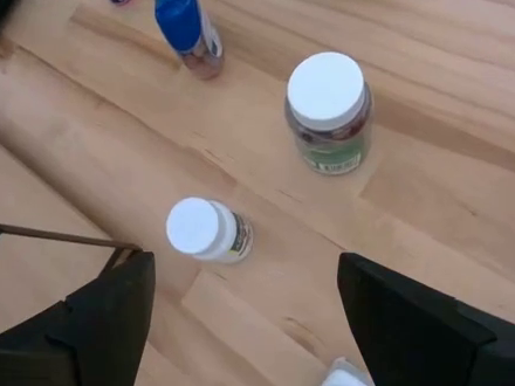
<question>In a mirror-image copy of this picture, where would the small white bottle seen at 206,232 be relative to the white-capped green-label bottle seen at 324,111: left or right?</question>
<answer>right</answer>
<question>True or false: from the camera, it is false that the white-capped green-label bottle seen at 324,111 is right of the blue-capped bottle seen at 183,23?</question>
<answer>false</answer>
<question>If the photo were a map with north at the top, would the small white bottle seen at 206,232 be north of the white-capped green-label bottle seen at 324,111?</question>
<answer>no</answer>
